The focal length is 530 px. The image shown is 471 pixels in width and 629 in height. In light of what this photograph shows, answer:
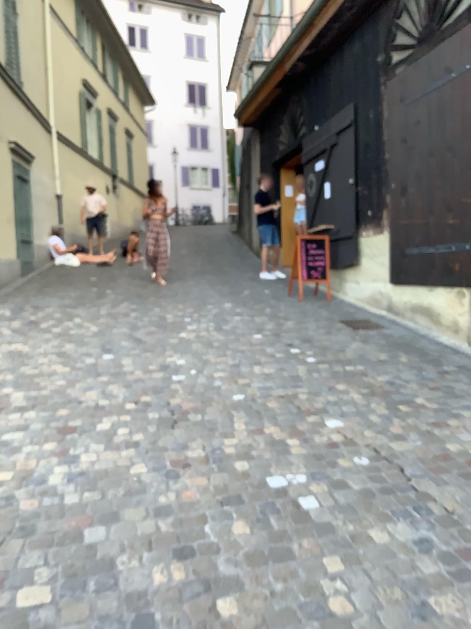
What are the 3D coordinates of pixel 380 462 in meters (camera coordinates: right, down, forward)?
(0.76, 0.80, 2.75)

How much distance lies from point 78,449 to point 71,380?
1.21 m

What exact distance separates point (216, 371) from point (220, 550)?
7.42 ft

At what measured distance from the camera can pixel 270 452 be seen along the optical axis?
2.88 metres

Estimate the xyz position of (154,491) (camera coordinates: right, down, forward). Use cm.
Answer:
(-37, 85, 246)

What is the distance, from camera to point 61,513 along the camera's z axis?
2.28m

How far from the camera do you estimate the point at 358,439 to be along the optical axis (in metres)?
3.03

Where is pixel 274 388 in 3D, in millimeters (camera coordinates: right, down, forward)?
(294, 589, 3885)

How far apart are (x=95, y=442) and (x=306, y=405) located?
1392mm

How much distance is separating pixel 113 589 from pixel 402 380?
280cm

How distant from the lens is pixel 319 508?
2.34 metres

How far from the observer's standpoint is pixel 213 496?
7.97 feet

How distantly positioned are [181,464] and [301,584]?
100 centimetres

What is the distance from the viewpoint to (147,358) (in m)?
4.58

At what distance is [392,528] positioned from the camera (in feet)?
7.21

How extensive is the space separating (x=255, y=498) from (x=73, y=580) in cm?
86

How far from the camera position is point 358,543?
2.10 meters

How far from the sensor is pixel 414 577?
192 cm
